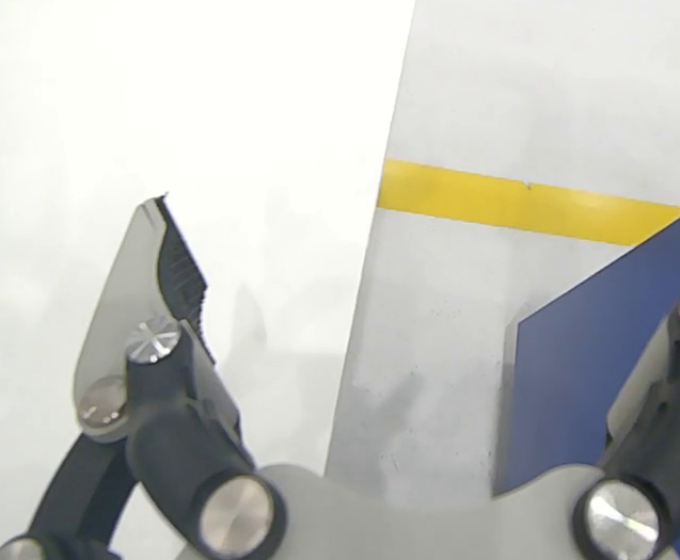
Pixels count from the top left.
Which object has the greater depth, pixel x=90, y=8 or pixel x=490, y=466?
Pixel x=490, y=466.

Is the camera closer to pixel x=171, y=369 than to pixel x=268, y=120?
Yes.

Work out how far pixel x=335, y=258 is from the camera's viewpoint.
22.4 centimeters.

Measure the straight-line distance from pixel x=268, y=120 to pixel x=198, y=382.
17.9 centimeters.

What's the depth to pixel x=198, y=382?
8.9 centimeters.

